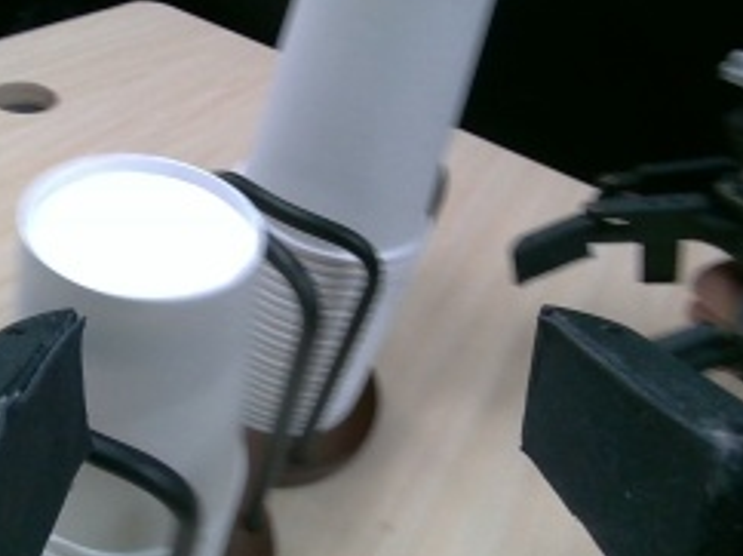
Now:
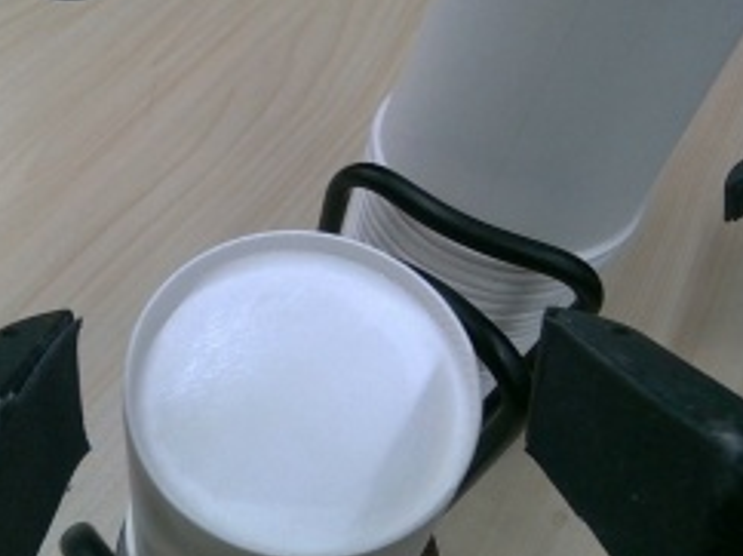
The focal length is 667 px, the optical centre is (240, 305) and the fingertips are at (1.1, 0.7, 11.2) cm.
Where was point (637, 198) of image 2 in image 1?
[414, 214]
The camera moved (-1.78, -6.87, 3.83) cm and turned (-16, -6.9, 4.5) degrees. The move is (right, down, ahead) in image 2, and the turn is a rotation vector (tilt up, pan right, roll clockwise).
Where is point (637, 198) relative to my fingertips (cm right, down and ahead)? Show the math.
Match in image 1: (414, 214)
Lens distortion: small
With the camera's turn undone = (414, 214) rotated by (16, 6.9, -4.5) degrees = (506, -17)
Shift in y = -17 - 198 = -215 px
Pixels from centre = -17 - 305 = -322 px
Depth = (focal length * move down - pixels from centre * move ahead) / shift = (667 * (-6.87) - (-322) * 3.83) / (-215) = (-4582.29 - (-1233.26)) / (-215) = -3349.03 / (-215) = 15.6 cm
Right of the camera = (x - centre x) * depth / focal length = (637 - 240) * 15.6 / 667 = 9.3 cm
Down from the camera = (y - centre y) * depth / focal length = (198 - 305) * 15.6 / 667 = -2.5 cm
Offset = (right, down, depth) - fingertips = (9.3, -2.5, 15.6) - (1.1, 0.7, 11.2) = (8.2, -3.2, 4.4) cm
If I closed now, would that point be between the fingertips? no
